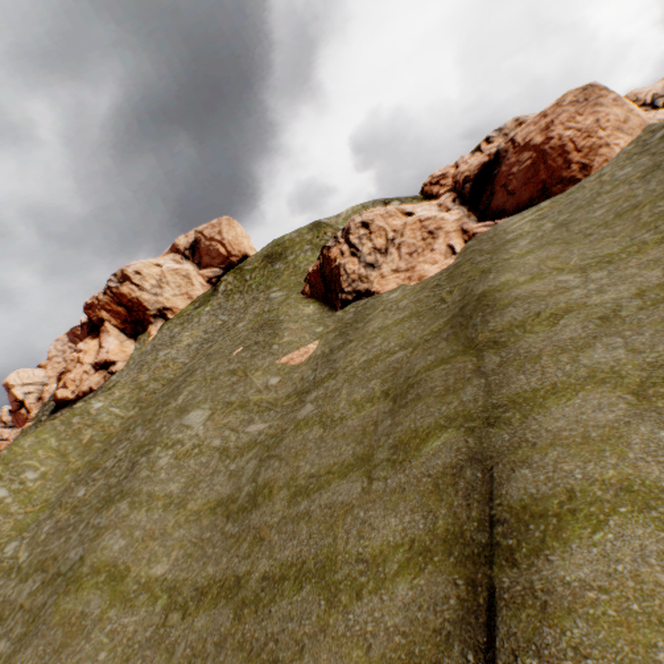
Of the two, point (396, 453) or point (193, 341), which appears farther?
point (193, 341)

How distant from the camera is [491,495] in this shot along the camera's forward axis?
776 centimetres

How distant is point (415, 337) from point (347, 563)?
33.8 feet

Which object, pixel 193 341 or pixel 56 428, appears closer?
pixel 56 428

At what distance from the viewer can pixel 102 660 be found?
36.1 ft

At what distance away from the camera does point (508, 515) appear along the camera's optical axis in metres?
7.10

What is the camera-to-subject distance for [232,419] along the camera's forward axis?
21525 millimetres

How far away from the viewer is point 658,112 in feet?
145

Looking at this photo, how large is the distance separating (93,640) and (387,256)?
25905mm

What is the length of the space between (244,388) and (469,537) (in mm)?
18333

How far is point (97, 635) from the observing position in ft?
38.9

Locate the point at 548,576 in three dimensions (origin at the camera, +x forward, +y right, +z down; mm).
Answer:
(5752, 2828, 3223)

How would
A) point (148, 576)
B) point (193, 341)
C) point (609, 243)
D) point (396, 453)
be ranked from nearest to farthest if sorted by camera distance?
point (396, 453), point (148, 576), point (609, 243), point (193, 341)

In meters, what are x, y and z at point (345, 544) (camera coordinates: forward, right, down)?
(9.35, 0.26, 4.71)

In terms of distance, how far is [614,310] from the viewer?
10.7 m

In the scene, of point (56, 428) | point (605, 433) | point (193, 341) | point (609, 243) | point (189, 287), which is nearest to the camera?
point (605, 433)

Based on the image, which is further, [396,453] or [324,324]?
[324,324]

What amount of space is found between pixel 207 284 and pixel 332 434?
50.5 meters

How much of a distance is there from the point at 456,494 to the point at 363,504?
2.59 meters

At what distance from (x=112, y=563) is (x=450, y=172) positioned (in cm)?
5039

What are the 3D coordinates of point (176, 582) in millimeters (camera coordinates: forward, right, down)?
(12375, -4728, 7574)

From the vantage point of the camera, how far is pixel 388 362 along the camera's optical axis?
667 inches

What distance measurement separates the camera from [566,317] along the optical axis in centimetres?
1141
